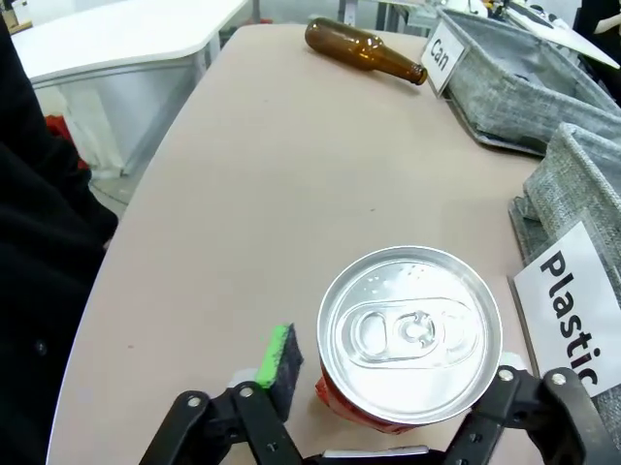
[request] Work out which of the spot at (127, 217) and the red can at pixel (408, 334) is closer to the camera.
[reply] red can at pixel (408, 334)
[request] Could you work out the distance between the red can at pixel (408, 334) and the spot at (127, 217)? [centimeters] Roughly is fine. Just the number.
[reply] 25
[request] Distance from camera to the spot at (549, 346): does it exceed 27 cm?
[reply] Nope
[request] Depth reading at the spot at (179, 219)? [centimeters] Roughly is fine. Just the number.
[reply] 27
[request] how far is it the spot at (549, 346) to the spot at (80, 350)
[centimeters] Roughly is fine. Just the number.
[reply] 31
[request] Distance from camera to the spot at (562, 90) minus distance to the spot at (80, 350): what is it? [centimeters] Roughly is fine. Just the number.
[reply] 23
[request] Which is more close to camera, the spot at (100, 169) or the spot at (586, 81)?
[reply] spot at (586, 81)
